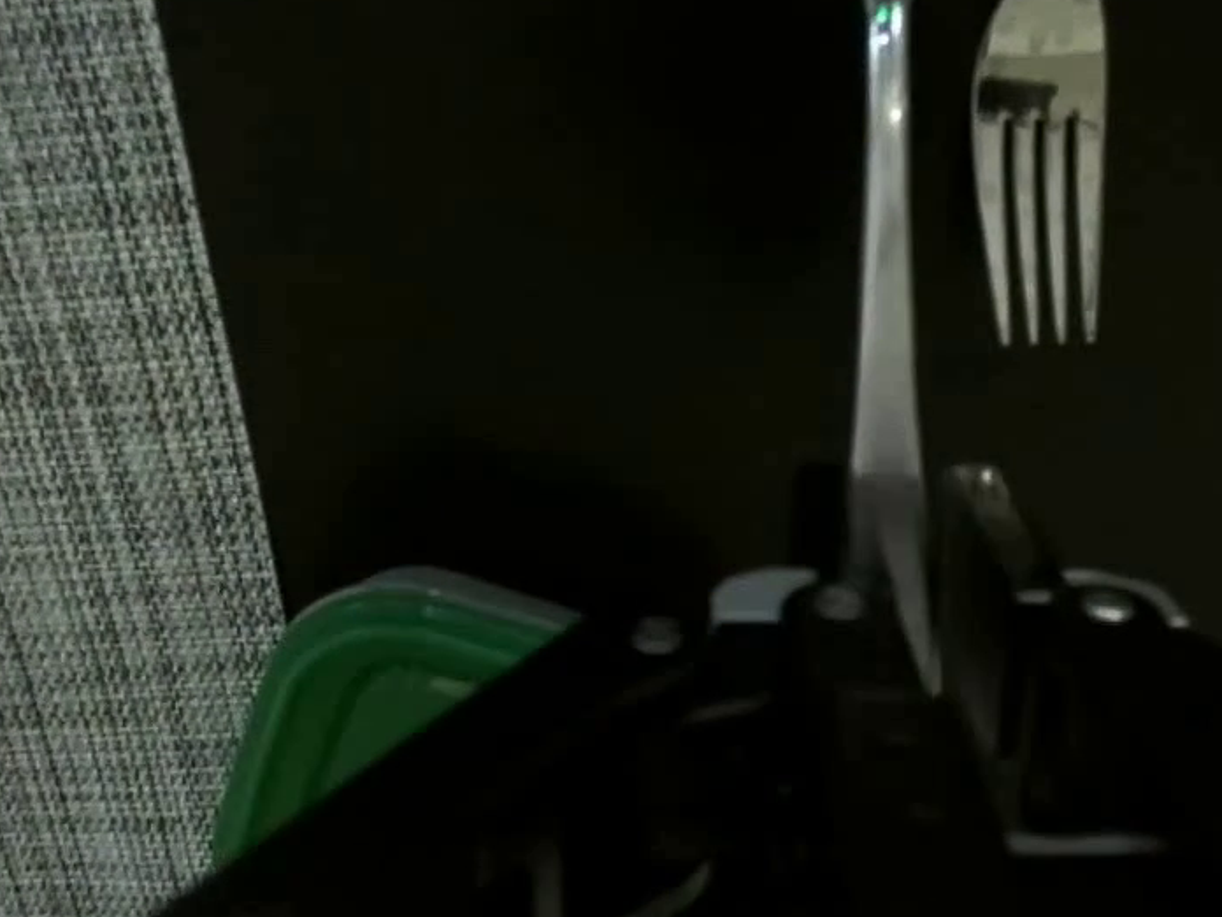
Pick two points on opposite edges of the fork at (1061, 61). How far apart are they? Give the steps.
True size ≈ 2.1 cm
Opposite edges: (982, 61), (1105, 61)
Size in the image = 1105 − 982 = 123 px
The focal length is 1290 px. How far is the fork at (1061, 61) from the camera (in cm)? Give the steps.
Distance = focal length × true size ÷ size in the image = 1290 × 2.1 ÷ 123 = 22.0 cm
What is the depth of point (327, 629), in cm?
23.0
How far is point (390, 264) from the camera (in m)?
0.23
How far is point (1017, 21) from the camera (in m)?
0.21
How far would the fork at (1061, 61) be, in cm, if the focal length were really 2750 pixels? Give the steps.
Distance = focal length × true size ÷ size in the image = 2750 × 2.1 ÷ 123 = 47.0 cm
